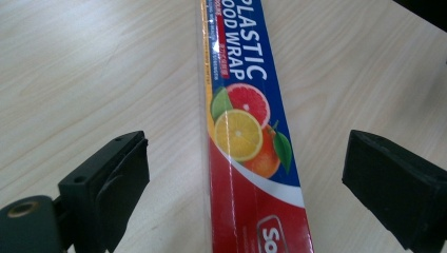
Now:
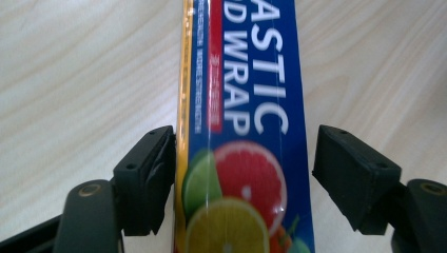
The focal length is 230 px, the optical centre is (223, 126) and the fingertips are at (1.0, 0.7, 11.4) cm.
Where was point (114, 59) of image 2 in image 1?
[159, 91]
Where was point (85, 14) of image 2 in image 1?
[140, 64]
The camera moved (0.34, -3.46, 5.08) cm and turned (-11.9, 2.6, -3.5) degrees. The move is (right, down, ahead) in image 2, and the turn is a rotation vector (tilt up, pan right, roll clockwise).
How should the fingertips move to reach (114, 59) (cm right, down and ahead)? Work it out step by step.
In image 1: (159, 91)
Lens distortion: small
Without the rotation = (159, 91) rotated by (11.9, -2.6, 3.5) degrees = (147, 34)
Disparity in x = 147 - 114 = 33 px
Pixels from centre = 147 - 223 = -76 px
Depth = (focal length * move right - pixels from centre * move ahead) / disparity = (230 * 0.34 - (-76) * 5.08) / 33 = (78.2 - (-386.08)) / 33 = 464.28 / 33 = 14.1 cm
Right of the camera = (x - centre x) * depth / focal length = (114 - 223) * 14.1 / 230 = -6.7 cm
Down from the camera = (y - centre y) * depth / focal length = (59 - 126) * 14.1 / 230 = -4.1 cm
Offset = (right, down, depth) - fingertips = (-6.7, -4.1, 14.1) - (1.0, 0.7, 11.4) = (-7.7, -4.8, 2.7) cm
Between the fingers? no
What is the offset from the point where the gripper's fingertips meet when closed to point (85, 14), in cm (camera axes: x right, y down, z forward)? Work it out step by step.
In image 1: (140, 64)
Lens distortion: small
Without the rotation = (140, 64) rotated by (11.9, -2.6, 3.5) degrees = (126, 1)
Disparity in x = 126 - 85 = 41 px
Pixels from centre = 126 - 223 = -97 px
Depth = (focal length * move right - pixels from centre * move ahead) / disparity = (230 * 0.34 - (-97) * 5.08) / 41 = (78.2 - (-492.76)) / 41 = 570.96 / 41 = 13.9 cm
Right of the camera = (x - centre x) * depth / focal length = (85 - 223) * 13.9 / 230 = -8.3 cm
Down from the camera = (y - centre y) * depth / focal length = (14 - 126) * 13.9 / 230 = -6.8 cm
Offset = (right, down, depth) - fingertips = (-8.3, -6.8, 13.9) - (1.0, 0.7, 11.4) = (-9.3, -7.5, 2.5) cm
Between the fingers? no
